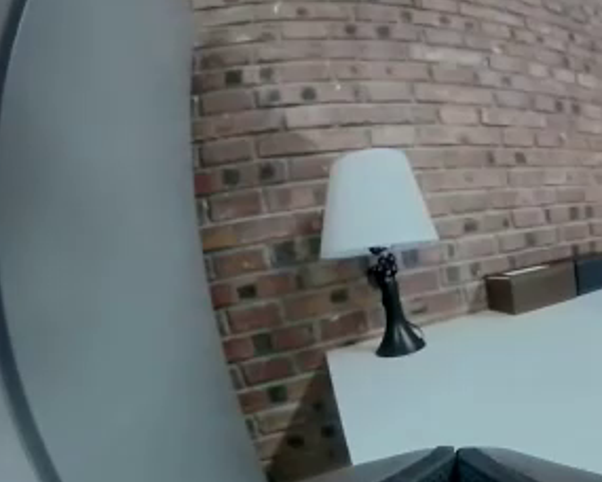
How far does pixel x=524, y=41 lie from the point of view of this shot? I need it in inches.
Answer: 29.8 inches.
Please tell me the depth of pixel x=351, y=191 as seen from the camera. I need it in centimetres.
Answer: 52.8 centimetres.
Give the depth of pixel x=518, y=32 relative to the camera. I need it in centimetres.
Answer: 76.0 centimetres.
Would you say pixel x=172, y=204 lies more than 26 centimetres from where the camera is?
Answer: Yes.
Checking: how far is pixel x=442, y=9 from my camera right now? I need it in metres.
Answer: 0.763 metres.
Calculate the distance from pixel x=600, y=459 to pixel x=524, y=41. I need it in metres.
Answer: 1.107 metres.
